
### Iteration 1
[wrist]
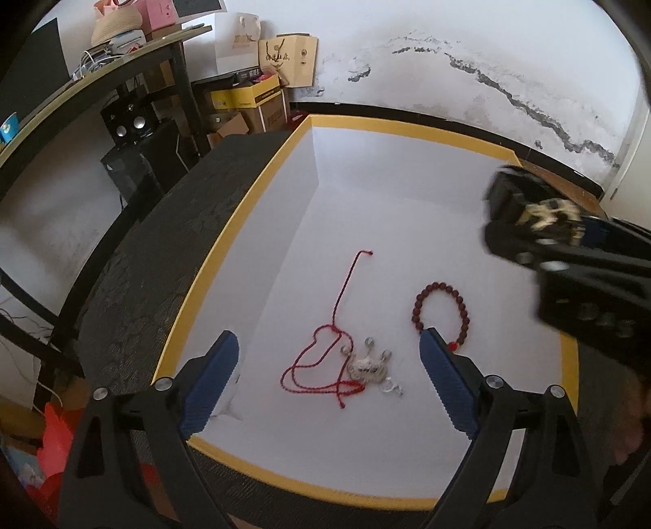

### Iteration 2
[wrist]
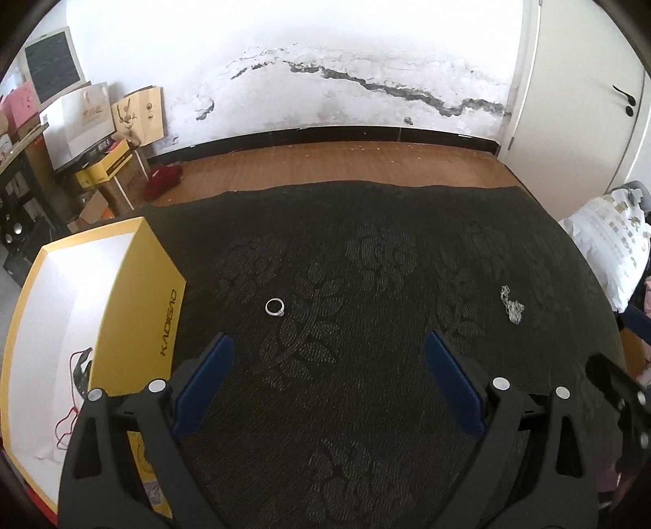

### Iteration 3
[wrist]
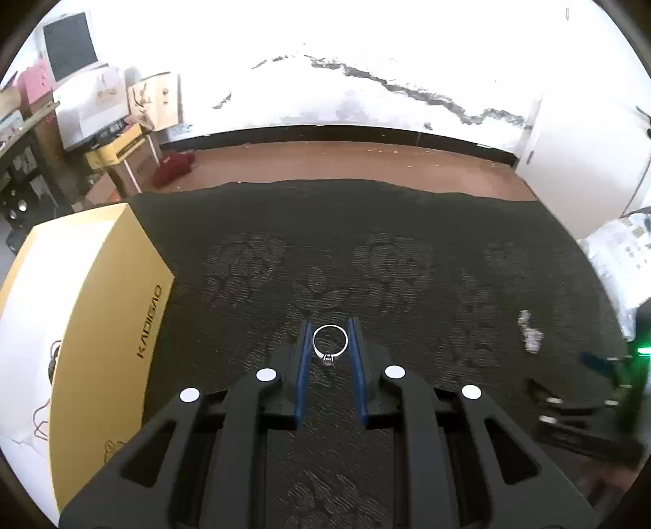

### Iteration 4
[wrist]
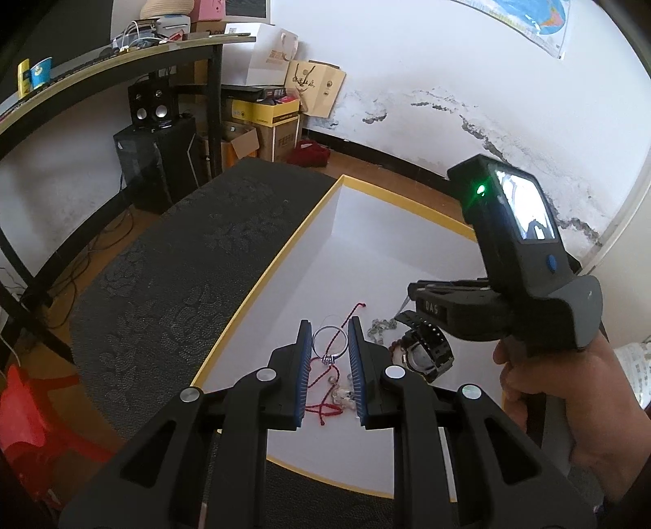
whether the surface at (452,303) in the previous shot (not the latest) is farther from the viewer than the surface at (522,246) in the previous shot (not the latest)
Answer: No
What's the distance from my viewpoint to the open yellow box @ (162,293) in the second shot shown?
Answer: 214 millimeters
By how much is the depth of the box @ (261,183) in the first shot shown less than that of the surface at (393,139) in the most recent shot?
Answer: 1209 millimeters
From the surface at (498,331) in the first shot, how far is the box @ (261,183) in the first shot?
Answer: 262 millimeters
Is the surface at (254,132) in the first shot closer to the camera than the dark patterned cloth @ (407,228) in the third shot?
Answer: No
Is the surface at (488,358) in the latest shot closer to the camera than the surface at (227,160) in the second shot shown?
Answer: Yes
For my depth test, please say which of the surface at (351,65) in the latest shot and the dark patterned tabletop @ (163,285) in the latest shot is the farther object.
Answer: The surface at (351,65) in the latest shot
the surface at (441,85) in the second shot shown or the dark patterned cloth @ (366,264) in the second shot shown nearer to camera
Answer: The dark patterned cloth @ (366,264) in the second shot shown
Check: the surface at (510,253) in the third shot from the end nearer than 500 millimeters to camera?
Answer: Yes
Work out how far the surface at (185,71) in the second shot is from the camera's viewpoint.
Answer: 903 millimeters
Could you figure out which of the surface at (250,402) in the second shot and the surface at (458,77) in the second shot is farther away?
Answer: The surface at (458,77) in the second shot
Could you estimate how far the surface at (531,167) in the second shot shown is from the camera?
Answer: 1104 millimeters
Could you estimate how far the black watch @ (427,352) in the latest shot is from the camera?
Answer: 223 millimeters
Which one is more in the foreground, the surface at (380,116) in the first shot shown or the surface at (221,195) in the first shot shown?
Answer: The surface at (221,195) in the first shot shown
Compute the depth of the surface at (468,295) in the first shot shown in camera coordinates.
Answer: 229 millimeters
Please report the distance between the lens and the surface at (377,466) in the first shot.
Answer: 150 millimeters
